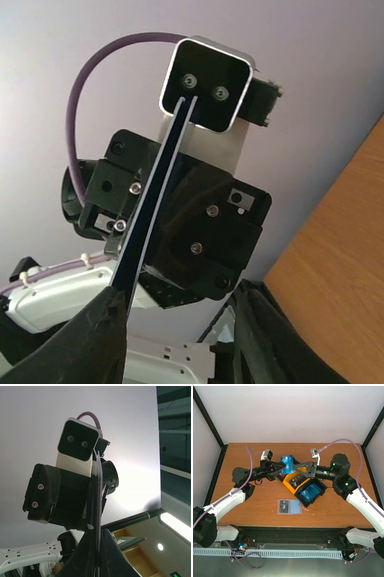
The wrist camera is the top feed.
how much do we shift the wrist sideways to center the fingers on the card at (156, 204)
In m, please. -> 0.011 meters left.
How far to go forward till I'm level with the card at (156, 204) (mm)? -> Around 45 millimeters forward.
